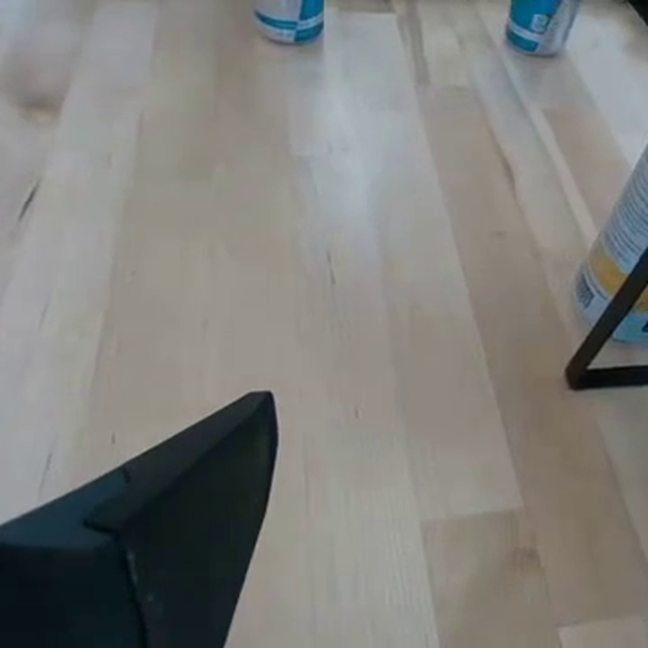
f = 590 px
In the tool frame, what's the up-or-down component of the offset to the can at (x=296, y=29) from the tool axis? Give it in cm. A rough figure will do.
11 up

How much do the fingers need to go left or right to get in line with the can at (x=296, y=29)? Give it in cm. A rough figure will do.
9 to the left

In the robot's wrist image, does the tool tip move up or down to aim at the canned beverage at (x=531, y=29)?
up

